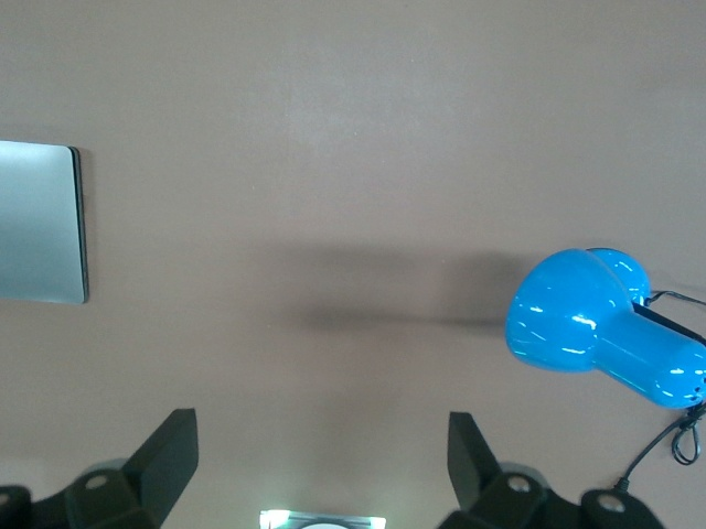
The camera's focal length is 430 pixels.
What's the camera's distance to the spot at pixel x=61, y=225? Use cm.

approximately 55.9 cm

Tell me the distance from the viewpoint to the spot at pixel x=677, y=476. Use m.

approximately 0.644 m

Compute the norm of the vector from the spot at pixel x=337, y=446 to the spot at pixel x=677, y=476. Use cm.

approximately 52.0 cm

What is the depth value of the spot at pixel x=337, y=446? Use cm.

approximately 64.1 cm

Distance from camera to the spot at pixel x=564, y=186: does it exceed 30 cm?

yes

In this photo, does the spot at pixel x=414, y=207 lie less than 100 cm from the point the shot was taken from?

yes

